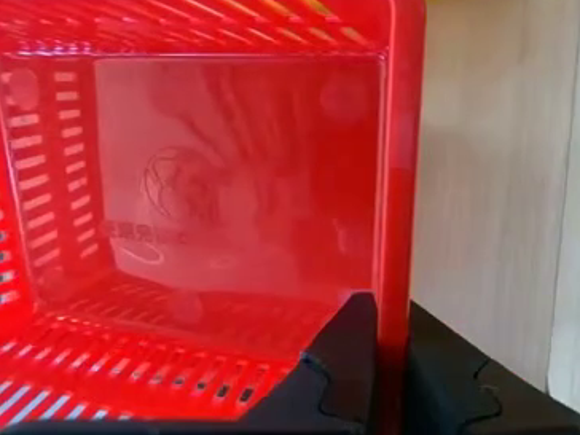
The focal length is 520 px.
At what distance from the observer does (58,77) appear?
202 millimetres

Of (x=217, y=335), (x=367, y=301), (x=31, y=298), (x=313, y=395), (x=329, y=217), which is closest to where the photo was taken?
(x=313, y=395)

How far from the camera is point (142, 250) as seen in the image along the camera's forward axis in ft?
0.68

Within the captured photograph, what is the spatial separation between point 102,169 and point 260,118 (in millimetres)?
69

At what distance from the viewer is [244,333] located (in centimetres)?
19.3

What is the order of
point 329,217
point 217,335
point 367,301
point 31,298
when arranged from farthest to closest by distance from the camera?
point 31,298, point 217,335, point 329,217, point 367,301

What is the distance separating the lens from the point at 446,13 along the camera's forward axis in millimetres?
215

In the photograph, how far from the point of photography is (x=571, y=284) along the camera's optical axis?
0.32 metres

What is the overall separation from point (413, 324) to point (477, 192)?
0.447 ft

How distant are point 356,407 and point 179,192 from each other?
148 millimetres

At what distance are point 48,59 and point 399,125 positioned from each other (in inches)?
6.69

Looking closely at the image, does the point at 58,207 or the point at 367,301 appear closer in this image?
the point at 367,301

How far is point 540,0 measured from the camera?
20.1 centimetres

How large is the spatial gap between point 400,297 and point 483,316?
14.1cm

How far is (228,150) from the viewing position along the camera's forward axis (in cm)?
18.5

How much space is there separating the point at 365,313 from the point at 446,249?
130 mm

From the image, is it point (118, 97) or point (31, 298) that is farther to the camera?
point (31, 298)

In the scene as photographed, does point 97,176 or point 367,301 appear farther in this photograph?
point 97,176

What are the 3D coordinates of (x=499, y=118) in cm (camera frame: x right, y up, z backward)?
(8.6, 4.1, -20.5)

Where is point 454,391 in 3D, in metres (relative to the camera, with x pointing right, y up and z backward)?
(0.021, -0.022, -0.063)

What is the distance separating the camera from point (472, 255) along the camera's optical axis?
0.21 meters

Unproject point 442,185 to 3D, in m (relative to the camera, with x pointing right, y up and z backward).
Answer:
(0.064, 0.013, -0.212)

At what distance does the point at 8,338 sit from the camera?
21.0cm
